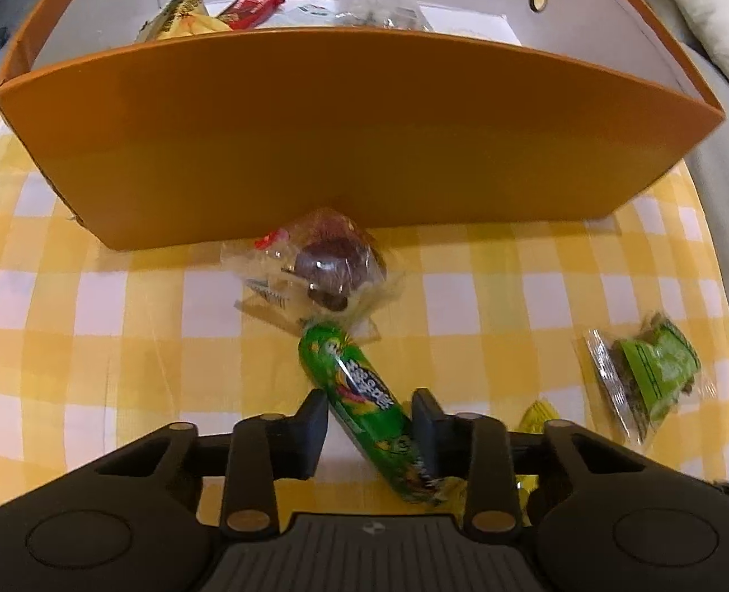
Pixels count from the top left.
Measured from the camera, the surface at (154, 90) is 9.5 centimeters away.
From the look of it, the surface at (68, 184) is 12.1 centimeters from the camera.
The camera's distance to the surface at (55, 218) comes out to 17.3 centimeters.
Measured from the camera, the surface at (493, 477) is 7.4 centimeters away.
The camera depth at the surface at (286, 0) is 25.4 centimeters.
